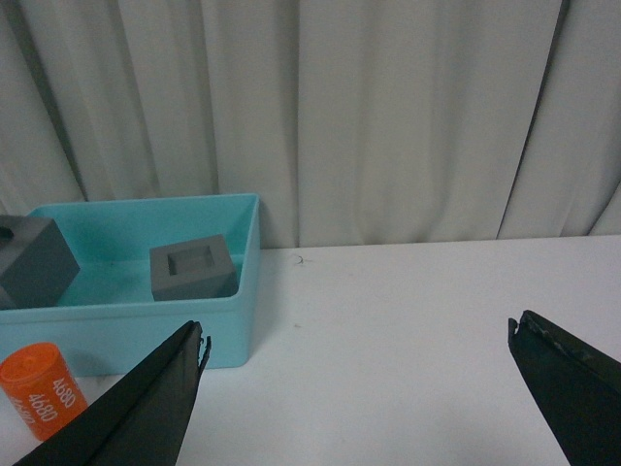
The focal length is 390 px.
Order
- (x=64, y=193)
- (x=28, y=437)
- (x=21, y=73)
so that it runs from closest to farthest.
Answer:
(x=28, y=437)
(x=21, y=73)
(x=64, y=193)

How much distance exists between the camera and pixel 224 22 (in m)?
0.432

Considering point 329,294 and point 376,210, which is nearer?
point 329,294

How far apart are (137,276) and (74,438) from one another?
53.9cm

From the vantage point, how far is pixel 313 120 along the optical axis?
1.619 feet

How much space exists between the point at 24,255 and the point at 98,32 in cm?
26.5

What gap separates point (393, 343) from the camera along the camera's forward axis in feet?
1.456

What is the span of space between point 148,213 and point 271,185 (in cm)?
18.1

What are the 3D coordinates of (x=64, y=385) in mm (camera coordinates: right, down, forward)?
(-216, 129, 334)

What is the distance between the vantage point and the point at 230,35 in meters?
0.440

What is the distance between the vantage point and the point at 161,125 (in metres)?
0.496

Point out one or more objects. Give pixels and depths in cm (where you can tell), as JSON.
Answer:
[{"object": "blue box", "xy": [146, 325]}, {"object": "orange cylinder", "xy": [37, 388], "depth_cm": 31.4}]

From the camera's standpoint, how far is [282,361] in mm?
424

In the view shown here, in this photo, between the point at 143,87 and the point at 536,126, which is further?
the point at 536,126

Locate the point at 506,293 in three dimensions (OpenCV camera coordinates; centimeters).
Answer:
(25.9, 7.5, 51.2)

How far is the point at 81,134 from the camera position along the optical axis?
1.701 feet

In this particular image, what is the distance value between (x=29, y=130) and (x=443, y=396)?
59.2 centimetres

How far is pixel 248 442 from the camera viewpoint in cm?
34.7
